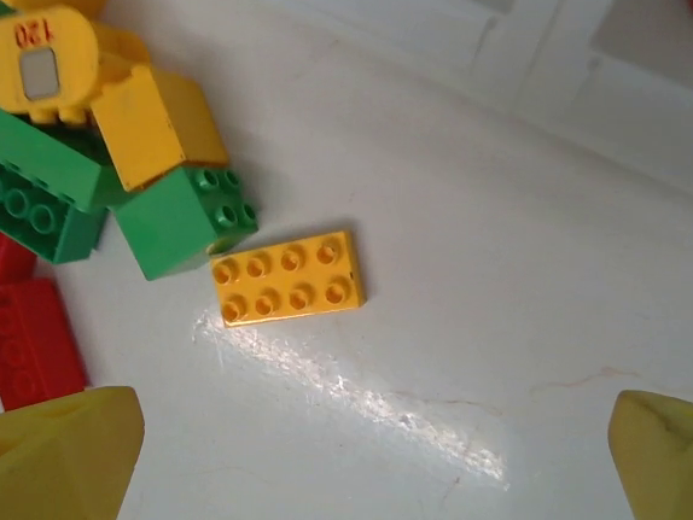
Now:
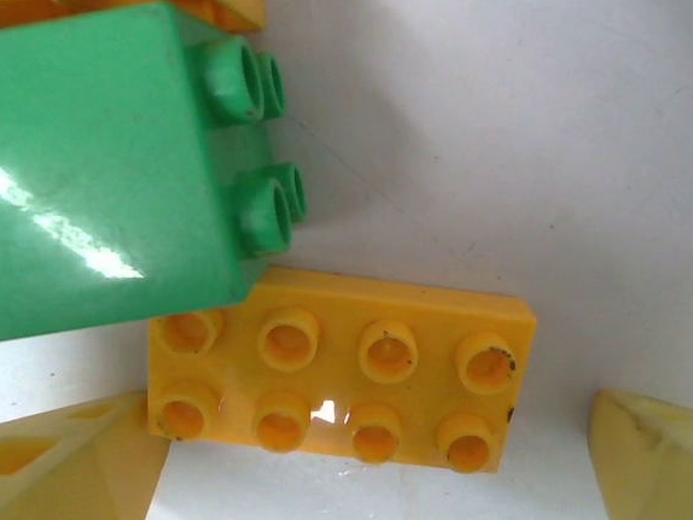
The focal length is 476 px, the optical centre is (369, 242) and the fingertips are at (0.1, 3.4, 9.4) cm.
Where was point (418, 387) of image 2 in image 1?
[305, 272]
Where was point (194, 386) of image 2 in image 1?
[230, 296]
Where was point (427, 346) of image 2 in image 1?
[304, 255]
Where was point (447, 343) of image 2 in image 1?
[309, 252]
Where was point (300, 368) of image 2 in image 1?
[262, 279]
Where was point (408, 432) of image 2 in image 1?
[308, 292]
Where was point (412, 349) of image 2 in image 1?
[297, 257]
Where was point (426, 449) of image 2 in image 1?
[319, 299]
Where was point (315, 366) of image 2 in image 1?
[267, 276]
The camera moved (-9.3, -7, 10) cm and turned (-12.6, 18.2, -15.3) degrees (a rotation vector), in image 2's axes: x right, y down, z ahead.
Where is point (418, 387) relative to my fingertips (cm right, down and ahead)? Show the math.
In image 1: (305, 272)
Lens distortion: small
Without the rotation = (305, 272) rotated by (12.6, -18.2, 15.3) degrees = (146, 122)
Disparity in x = 146 - 418 = -272 px
Pixels from centre = 146 - 369 = -223 px
Depth = (focal length · move right - pixels from centre · move ahead) / disparity = (476 · (-9.3) - (-223) · 10) / (-272) = (-4426.8 - (-2230)) / (-272) = -2196.8 / (-272) = 8.1 cm
Right of the camera = (x - centre x) · depth / focal length = (418 - 369) · 8.1 / 476 = 0.8 cm
Down from the camera = (y - centre y) · depth / focal length = (387 - 242) · 8.1 / 476 = 2.5 cm
Offset = (right, down, depth) - fingertips = (0.8, 2.5, 8.1) - (0.1, 3.4, 9.4) = (0.7, -0.9, -1.3) cm
Would closing now pinch that exact spot? maybe
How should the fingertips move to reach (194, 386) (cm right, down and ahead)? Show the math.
In image 1: (230, 296)
Lens distortion: small
Without the rotation = (230, 296) rotated by (12.6, -18.2, 15.3) degrees = (45, 123)
Disparity in y = 123 - 386 = -263 px
Pixels from centre = 123 - 242 = -119 px
Depth = (focal length · move down - pixels from centre · move ahead) / disparity = (476 · (-7) - (-119) · 10) / (-263) = (-3332 - (-1190)) / (-263) = -2142 / (-263) = 8.1 cm
Right of the camera = (x - centre x) · depth / focal length = (194 - 369) · 8.1 / 476 = -3.0 cm
Down from the camera = (y - centre y) · depth / focal length = (386 - 242) · 8.1 / 476 = 2.5 cm
Offset = (right, down, depth) - fingertips = (-3.0, 2.5, 8.1) - (0.1, 3.4, 9.4) = (-3.1, -0.9, -1.3) cm
Would closing now pinch that exact spot? maybe
